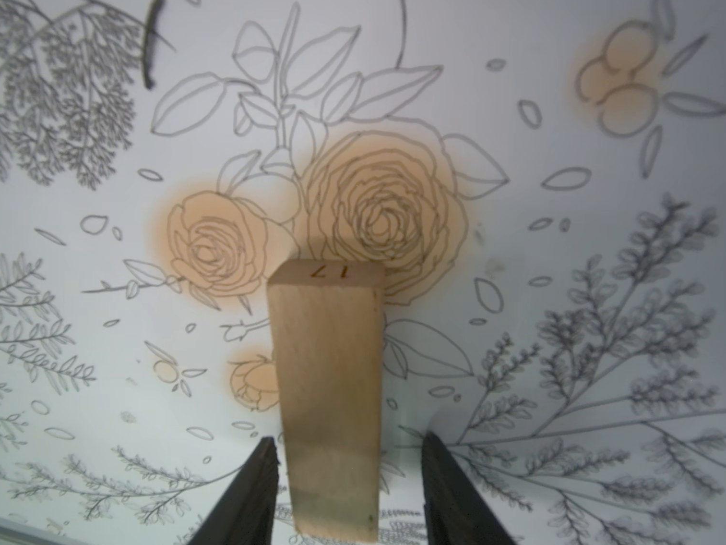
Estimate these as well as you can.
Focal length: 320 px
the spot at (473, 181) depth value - 7 centimeters
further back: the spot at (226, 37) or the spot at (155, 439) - the spot at (155, 439)
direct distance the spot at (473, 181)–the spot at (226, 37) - 6 centimeters
